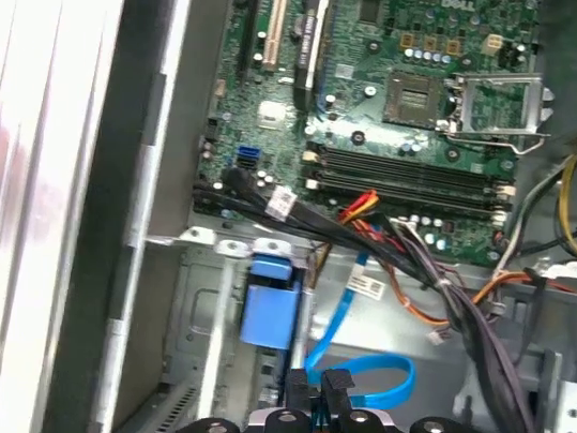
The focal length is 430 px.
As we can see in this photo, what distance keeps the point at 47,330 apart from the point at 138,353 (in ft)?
0.47

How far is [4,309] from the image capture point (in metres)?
0.35

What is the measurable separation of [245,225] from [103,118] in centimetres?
17.4

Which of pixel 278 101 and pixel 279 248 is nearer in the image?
pixel 279 248

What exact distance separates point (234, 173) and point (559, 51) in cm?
25.7

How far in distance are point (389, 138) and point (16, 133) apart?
12.40 inches

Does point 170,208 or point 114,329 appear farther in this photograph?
point 170,208

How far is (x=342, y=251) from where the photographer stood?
0.34 m

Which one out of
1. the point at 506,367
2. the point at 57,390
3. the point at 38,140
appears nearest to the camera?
the point at 57,390

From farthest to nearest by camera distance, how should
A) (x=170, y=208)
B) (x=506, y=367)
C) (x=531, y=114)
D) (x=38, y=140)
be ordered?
(x=38, y=140) > (x=531, y=114) > (x=170, y=208) > (x=506, y=367)

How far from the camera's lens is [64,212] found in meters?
0.36

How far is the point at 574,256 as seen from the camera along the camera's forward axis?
1.069 ft

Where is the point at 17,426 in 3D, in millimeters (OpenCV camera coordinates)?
(-227, 175, 348)

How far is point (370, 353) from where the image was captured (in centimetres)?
34.3

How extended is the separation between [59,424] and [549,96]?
0.36m

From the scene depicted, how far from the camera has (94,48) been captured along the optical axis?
0.37m

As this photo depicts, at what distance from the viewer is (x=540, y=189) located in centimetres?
32.4

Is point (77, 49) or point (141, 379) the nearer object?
point (141, 379)

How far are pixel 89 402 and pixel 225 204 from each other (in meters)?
0.14

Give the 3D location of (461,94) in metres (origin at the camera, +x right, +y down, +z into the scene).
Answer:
(0.136, -0.095, 0.333)

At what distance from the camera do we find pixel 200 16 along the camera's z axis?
0.899 feet

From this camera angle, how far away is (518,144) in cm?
32.1

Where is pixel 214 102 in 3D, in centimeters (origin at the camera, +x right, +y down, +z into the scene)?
(-5.9, -9.1, 34.1)
